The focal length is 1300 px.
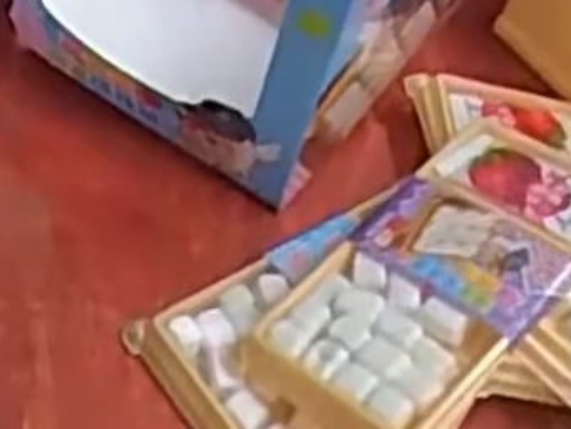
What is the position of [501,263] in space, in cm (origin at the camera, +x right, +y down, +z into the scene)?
(7.0, 1.6, 45.3)

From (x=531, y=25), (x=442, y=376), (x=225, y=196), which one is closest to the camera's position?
(x=442, y=376)

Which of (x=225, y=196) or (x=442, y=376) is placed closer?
(x=442, y=376)

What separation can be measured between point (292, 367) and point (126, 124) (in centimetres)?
13.7

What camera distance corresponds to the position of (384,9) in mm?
446

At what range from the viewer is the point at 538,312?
44.1 centimetres

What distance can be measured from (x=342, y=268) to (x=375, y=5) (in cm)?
9.2

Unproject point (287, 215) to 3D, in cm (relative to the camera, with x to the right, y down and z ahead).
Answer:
(0.0, 0.0, 51.2)

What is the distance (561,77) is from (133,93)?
0.188 meters

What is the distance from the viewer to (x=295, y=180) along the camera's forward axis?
1.685ft

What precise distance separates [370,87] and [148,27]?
0.139 m

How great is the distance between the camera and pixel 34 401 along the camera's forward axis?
0.450m

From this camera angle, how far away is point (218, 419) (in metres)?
0.456

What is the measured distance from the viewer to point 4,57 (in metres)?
0.537

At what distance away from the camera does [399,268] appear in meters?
0.455

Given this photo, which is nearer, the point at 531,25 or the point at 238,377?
the point at 238,377

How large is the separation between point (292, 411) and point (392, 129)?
15.7 centimetres

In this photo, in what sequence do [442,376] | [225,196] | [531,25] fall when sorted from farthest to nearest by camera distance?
[531,25], [225,196], [442,376]

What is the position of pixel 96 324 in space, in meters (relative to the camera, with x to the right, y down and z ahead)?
(-0.069, 0.040, 0.476)

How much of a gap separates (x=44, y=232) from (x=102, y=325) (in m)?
0.047

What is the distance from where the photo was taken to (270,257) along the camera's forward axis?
484mm

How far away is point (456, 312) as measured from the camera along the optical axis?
446 mm
